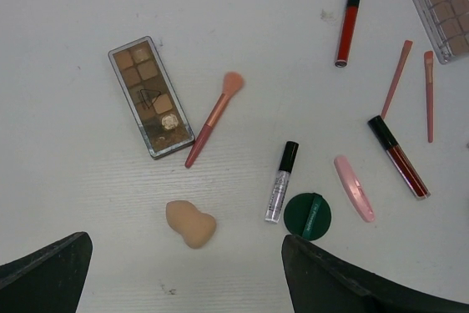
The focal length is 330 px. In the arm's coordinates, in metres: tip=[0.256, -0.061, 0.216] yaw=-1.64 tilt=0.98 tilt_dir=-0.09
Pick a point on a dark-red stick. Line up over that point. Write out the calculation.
Dark-red stick: pixel (398, 155)
Going straight down, the gripper lands at: (188, 237)
Offset right in the image ~ 0.227 m
Offset up in the image ~ 0.089 m
Image right, in the arm's axes = (cos(yaw), sin(yaw)) = (cos(-1.64), sin(-1.64)) = (-0.069, -0.998)
Image up, in the arm's axes = (-sin(yaw), cos(yaw)) = (0.998, -0.069)
Move = offset right * image right + offset up * image up = 0.227 * (-0.069, -0.998) + 0.089 * (0.998, -0.069) = (0.073, -0.233) m
Goal = tip + move = (0.256, -0.061) + (0.073, -0.233) = (0.329, -0.294) m
Length of the move = sqrt(0.073**2 + (-0.233)**2) = 0.244 m
Already lined up (within 0.02 m)? 0.244 >= 0.02, so no
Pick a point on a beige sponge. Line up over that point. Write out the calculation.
Beige sponge: pixel (190, 224)
Going straight down, the gripper lands at: (188, 237)
Offset right in the image ~ 0.003 m
Offset up in the image ~ 0.013 m
Image right, in the arm's axes = (cos(yaw), sin(yaw)) = (cos(-1.64), sin(-1.64)) = (-0.069, -0.998)
Image up, in the arm's axes = (-sin(yaw), cos(yaw)) = (0.998, -0.069)
Move = offset right * image right + offset up * image up = 0.003 * (-0.069, -0.998) + 0.013 * (0.998, -0.069) = (0.013, -0.004) m
Goal = tip + move = (0.256, -0.061) + (0.013, -0.004) = (0.269, -0.065) m
Length of the move = sqrt(0.013**2 + (-0.004)**2) = 0.014 m
Already lined up (within 0.02 m)? 0.014 < 0.02, so yes
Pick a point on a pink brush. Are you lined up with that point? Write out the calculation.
Pink brush: pixel (214, 118)
Going straight down, the gripper lands at: (188, 237)
Offset right in the image ~ 0.028 m
Offset up in the image ~ 0.127 m
Image right, in the arm's axes = (cos(yaw), sin(yaw)) = (cos(-1.64), sin(-1.64)) = (-0.069, -0.998)
Image up, in the arm's axes = (-sin(yaw), cos(yaw)) = (0.998, -0.069)
Move = offset right * image right + offset up * image up = 0.028 * (-0.069, -0.998) + 0.127 * (0.998, -0.069) = (0.125, -0.037) m
Goal = tip + move = (0.256, -0.061) + (0.125, -0.037) = (0.381, -0.098) m
Length of the move = sqrt(0.125**2 + (-0.037)**2) = 0.130 m
Lined up (within 0.02 m)? 0.130 >= 0.02, so no
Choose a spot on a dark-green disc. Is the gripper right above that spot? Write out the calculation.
Dark-green disc: pixel (307, 216)
Going straight down, the gripper lands at: (188, 237)
Offset right in the image ~ 0.127 m
Offset up in the image ~ 0.023 m
Image right, in the arm's axes = (cos(yaw), sin(yaw)) = (cos(-1.64), sin(-1.64)) = (-0.069, -0.998)
Image up, in the arm's axes = (-sin(yaw), cos(yaw)) = (0.998, -0.069)
Move = offset right * image right + offset up * image up = 0.127 * (-0.069, -0.998) + 0.023 * (0.998, -0.069) = (0.014, -0.128) m
Goal = tip + move = (0.256, -0.061) + (0.014, -0.128) = (0.270, -0.189) m
Length of the move = sqrt(0.014**2 + (-0.128)**2) = 0.129 m
Lined up (within 0.02 m)? 0.129 >= 0.02, so no
